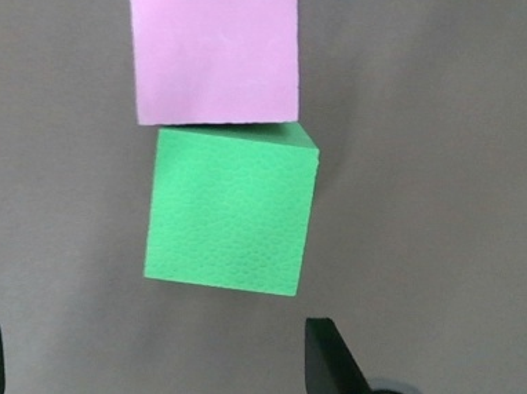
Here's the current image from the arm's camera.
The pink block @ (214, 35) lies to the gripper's right.
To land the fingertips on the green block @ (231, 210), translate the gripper 2.6cm to the right, 2.9cm up and 3.7cm forward.
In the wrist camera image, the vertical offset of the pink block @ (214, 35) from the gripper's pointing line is 9.2cm up.
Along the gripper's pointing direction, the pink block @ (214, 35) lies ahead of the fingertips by 3.8cm.
